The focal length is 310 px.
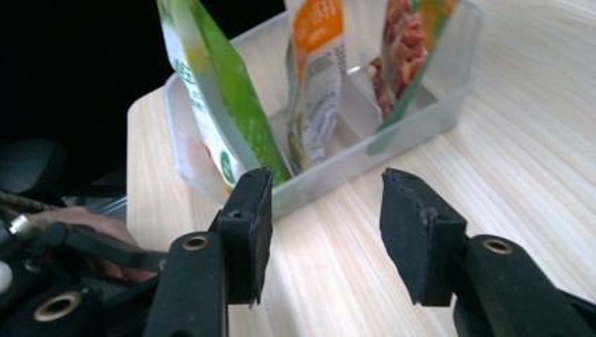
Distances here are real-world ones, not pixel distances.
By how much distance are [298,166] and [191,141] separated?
0.10m

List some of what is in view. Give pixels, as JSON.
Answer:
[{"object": "clear plastic bin", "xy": [413, 117]}]

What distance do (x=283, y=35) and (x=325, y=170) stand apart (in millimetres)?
146

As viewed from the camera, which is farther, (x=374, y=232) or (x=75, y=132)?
(x=75, y=132)

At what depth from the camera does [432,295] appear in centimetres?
7.6

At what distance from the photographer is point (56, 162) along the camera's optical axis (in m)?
0.36

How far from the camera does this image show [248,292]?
0.08 meters

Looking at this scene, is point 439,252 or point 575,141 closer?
point 439,252

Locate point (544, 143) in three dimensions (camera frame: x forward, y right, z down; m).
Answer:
(0.237, 0.193, -0.019)

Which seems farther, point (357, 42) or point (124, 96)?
point (124, 96)

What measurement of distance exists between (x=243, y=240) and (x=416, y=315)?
0.577ft

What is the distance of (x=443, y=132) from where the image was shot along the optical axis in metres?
0.27

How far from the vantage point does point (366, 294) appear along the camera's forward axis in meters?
0.22

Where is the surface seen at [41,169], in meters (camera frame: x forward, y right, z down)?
(0.343, -0.290, 0.001)

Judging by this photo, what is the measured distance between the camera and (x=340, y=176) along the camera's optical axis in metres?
0.26

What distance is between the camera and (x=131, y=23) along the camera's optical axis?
30.88 inches

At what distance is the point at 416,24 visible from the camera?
0.672 feet

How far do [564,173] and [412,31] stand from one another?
15.1cm
